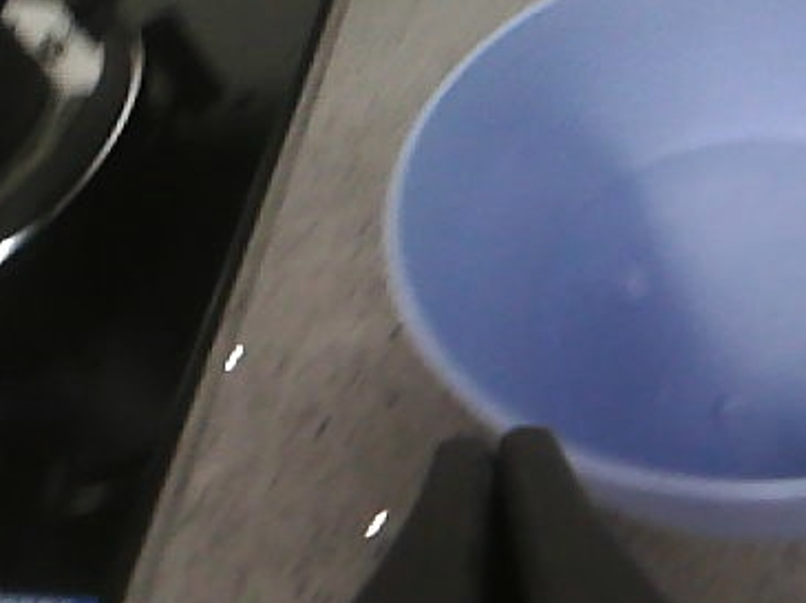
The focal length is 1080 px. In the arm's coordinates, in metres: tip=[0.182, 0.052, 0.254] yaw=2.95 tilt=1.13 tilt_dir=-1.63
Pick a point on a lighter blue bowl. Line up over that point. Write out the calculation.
Lighter blue bowl: pixel (782, 215)
Where the gripper would land: below the picture
Offset right in the picture ≈ 0.045 m
Offset up in the picture ≈ 0.134 m
Picture right, in the arm's axes = (cos(yaw), sin(yaw)) = (cos(2.95), sin(2.95)) = (-0.982, 0.190)
Picture up, in the arm's axes = (-sin(yaw), cos(yaw)) = (-0.190, -0.982)
Move = offset right × picture right + offset up × picture up = 0.045 × (-0.982, 0.190) + 0.134 × (-0.190, -0.982) = (-0.070, -0.123) m
Goal = tip + move = (0.182, 0.052) + (-0.070, -0.123) = (0.112, -0.071) m
Distance to move = √((-0.070)² + (-0.123)²) = 0.142 m
Already lined up (within 0.02 m)? 0.142 ≥ 0.02, so no
